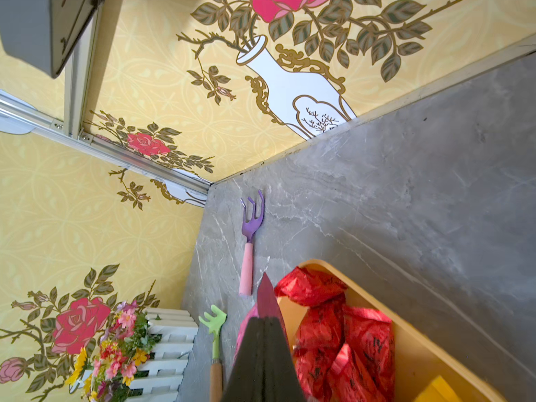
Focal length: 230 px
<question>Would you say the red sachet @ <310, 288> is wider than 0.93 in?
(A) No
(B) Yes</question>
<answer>B</answer>
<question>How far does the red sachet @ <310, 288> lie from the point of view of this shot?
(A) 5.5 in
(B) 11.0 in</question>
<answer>B</answer>
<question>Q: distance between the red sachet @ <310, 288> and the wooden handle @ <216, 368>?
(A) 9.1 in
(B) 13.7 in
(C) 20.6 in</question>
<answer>A</answer>
